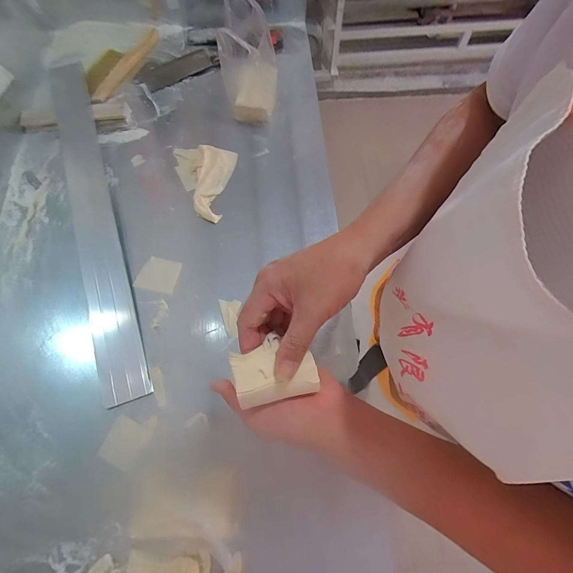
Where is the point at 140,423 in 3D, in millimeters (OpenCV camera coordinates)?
(-269, 251, 587)

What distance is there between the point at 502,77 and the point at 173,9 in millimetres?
1148

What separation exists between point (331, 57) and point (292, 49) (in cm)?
128.0

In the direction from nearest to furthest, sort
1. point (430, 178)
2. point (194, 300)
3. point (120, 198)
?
point (430, 178), point (194, 300), point (120, 198)

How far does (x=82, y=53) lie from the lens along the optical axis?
1.043m

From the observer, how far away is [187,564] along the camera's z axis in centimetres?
51.1

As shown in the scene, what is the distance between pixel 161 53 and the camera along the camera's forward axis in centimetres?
98.7

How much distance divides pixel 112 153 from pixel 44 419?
2.117 ft

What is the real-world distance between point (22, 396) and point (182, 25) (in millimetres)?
1181

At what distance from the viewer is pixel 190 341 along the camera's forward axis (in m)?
0.656

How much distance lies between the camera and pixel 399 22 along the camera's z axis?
218.6 cm

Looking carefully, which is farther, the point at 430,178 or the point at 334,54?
the point at 334,54

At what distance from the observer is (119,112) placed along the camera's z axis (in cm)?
87.3

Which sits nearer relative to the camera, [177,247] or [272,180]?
[177,247]

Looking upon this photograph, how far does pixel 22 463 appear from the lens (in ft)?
1.878

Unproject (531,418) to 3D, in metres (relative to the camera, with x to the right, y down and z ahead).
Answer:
(0.145, 0.078, 0.189)

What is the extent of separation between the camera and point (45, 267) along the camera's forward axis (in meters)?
0.718

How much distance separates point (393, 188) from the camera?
1.029ft

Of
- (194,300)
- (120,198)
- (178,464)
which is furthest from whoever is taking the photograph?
(120,198)

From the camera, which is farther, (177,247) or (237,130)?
(237,130)

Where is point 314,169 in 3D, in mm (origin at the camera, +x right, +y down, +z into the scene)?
(75, -315, 860)

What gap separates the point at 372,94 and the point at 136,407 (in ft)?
8.532

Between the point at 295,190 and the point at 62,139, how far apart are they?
65.0 cm
